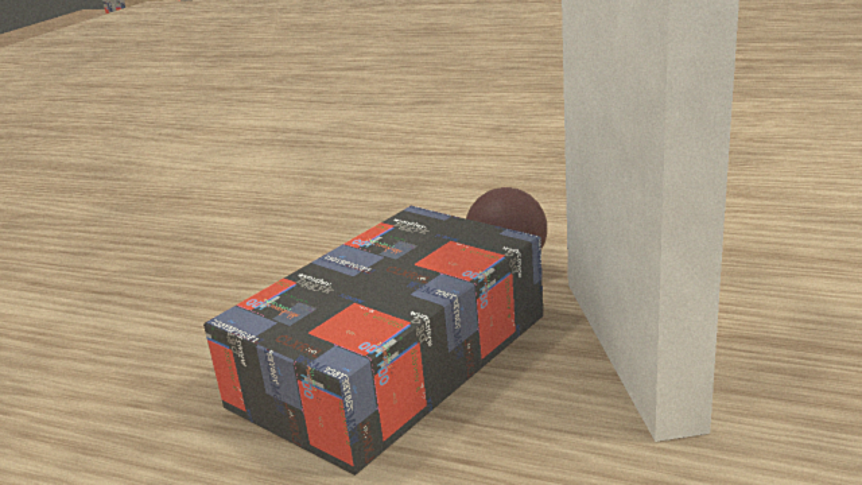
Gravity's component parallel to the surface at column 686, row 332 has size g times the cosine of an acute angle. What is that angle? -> Approx. 0°.
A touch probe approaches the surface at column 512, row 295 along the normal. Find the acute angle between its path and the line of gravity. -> Approx. 90°.
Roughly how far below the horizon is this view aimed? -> Approx. 26°.
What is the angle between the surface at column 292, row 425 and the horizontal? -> Approx. 90°.
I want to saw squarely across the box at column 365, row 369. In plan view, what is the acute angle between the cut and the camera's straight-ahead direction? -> Approx. 51°.
